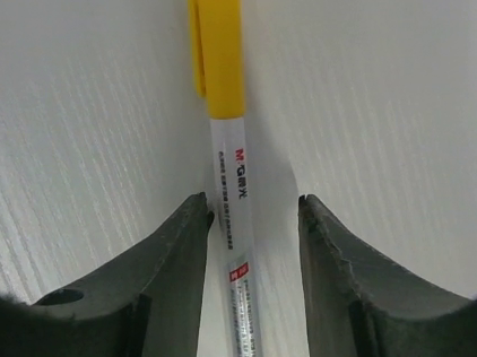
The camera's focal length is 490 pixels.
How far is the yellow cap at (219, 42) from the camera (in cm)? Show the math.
Physical span: about 1.4 cm
Opposite edges: (192, 44), (239, 42)
Span in pixels = sqrt((239 - 192)^2 + (44 - 42)^2) = 47 px
Depth = focal length * physical span / span in pixels = 490 * 1.4 / 47 = 14.6 cm
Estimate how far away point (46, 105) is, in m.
0.137
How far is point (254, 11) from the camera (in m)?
0.146
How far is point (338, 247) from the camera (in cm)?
9.9
